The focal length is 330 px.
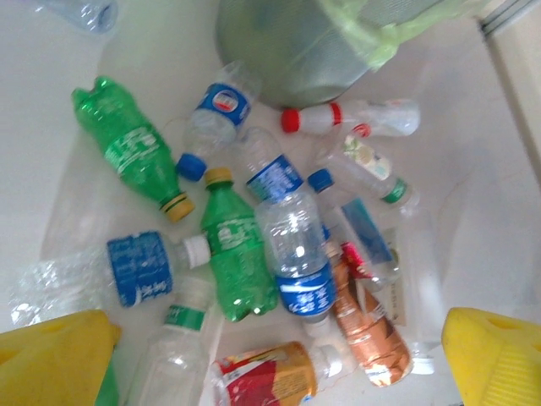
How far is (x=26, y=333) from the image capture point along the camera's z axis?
0.253ft

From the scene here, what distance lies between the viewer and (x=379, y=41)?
0.309 metres

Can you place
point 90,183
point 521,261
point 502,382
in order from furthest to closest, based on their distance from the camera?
point 521,261 → point 90,183 → point 502,382

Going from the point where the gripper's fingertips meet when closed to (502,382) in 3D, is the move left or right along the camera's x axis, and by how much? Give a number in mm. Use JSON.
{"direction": "right", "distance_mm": 48}

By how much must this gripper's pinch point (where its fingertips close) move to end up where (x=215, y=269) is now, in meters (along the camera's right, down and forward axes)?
(-0.056, 0.031, 0.234)

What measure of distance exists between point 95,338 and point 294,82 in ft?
1.213

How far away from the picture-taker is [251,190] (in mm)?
387

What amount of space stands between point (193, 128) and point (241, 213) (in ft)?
0.359

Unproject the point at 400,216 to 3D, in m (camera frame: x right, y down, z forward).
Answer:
(0.177, 0.020, 0.453)

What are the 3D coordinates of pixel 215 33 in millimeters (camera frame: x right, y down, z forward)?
(-79, -238, 465)

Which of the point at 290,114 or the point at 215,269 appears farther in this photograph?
the point at 290,114

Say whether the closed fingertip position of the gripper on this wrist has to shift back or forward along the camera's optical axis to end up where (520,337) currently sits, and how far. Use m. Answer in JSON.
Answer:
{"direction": "back", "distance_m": 0.023}

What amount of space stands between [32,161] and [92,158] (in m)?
0.055

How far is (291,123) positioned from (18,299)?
349mm

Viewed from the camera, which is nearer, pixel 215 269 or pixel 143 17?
pixel 215 269

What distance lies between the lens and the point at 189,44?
0.444 metres

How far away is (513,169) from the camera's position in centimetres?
64.1

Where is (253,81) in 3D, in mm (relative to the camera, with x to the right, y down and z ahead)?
(-22, -149, 410)

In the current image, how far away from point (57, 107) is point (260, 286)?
290 millimetres

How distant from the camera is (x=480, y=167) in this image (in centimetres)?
60.3

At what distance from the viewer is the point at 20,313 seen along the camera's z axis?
294mm

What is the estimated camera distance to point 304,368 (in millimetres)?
318

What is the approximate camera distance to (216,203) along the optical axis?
13.62 inches

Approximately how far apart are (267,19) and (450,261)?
42.7 centimetres

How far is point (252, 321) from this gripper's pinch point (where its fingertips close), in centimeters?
29.2

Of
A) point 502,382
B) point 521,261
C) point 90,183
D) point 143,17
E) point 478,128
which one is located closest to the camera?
point 502,382
